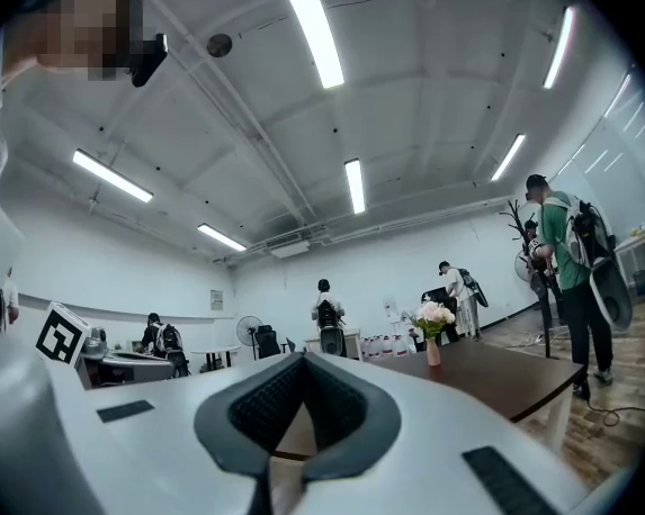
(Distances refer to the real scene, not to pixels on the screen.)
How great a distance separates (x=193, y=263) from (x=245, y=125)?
3.255 m

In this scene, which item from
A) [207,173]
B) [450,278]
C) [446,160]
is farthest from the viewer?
[446,160]

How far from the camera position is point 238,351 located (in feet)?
12.581

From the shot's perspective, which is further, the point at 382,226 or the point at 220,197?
the point at 382,226

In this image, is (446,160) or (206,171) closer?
(206,171)

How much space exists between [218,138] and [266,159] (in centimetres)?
77.1

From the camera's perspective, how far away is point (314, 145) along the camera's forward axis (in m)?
2.474

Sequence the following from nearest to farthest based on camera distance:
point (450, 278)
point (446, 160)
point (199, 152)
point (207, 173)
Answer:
point (199, 152) → point (207, 173) → point (450, 278) → point (446, 160)

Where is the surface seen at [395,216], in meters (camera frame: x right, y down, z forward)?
(1.762, -0.994, 3.936)

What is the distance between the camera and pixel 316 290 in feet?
12.945

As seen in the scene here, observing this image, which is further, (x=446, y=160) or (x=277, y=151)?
(x=446, y=160)

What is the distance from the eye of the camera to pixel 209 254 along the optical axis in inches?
147.50

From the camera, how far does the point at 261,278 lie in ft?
14.468

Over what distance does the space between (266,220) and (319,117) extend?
2343 mm

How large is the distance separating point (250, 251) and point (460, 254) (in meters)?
4.971

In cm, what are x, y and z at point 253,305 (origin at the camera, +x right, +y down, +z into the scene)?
(-182.2, 127.2, 419.5)

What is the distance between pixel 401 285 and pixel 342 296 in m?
1.295

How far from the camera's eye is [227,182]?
2.510 meters

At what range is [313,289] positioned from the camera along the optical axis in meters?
3.978

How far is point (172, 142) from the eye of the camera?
156.2 cm

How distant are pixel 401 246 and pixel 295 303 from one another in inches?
110.56

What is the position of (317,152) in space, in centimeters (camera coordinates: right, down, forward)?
(-5.1, -175.3, 260.7)

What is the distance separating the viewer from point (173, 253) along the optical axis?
9.748 feet
